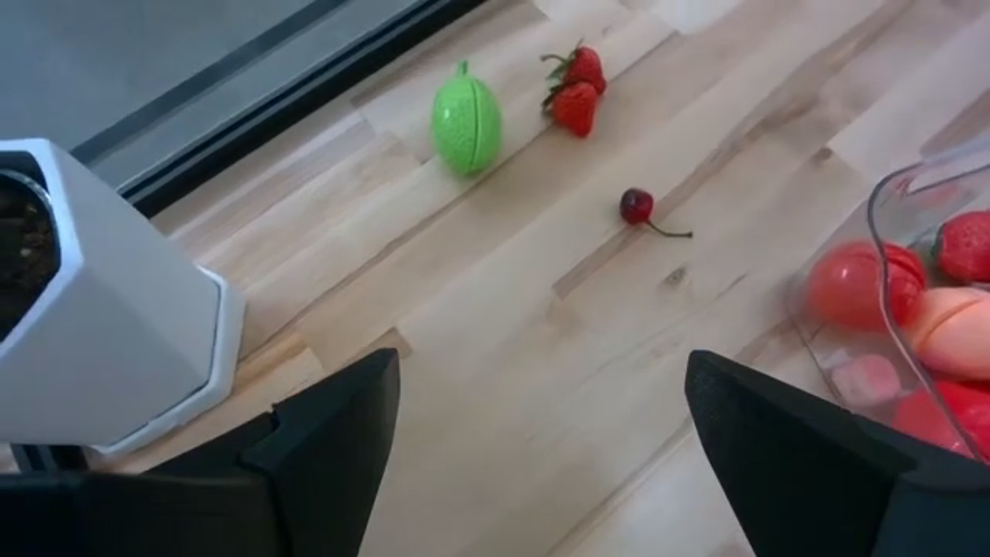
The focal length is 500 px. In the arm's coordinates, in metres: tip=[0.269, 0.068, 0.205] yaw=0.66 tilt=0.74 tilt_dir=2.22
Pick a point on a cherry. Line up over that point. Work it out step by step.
Cherry: at (634, 205)
Where the gripper would land: (515, 447)
Error right in the image ≈ 0.080 m
Error up in the image ≈ 0.150 m
Image right, in the arm's axes = (cos(yaw), sin(yaw)) = (cos(0.66), sin(0.66)) = (0.790, 0.613)
Image up, in the arm's axes = (-sin(yaw), cos(yaw)) = (-0.613, 0.790)
Move = error right × image right + error up × image up = 0.080 × (0.790, 0.613) + 0.150 × (-0.613, 0.790) = (-0.029, 0.168) m
New position = tip + move = (0.269, 0.068) + (-0.029, 0.168) = (0.240, 0.236) m
Length of the move = √((-0.029)² + 0.168²) = 0.170 m
Lined up before the move (within 0.02 m)? 0.170 ≥ 0.02, so no
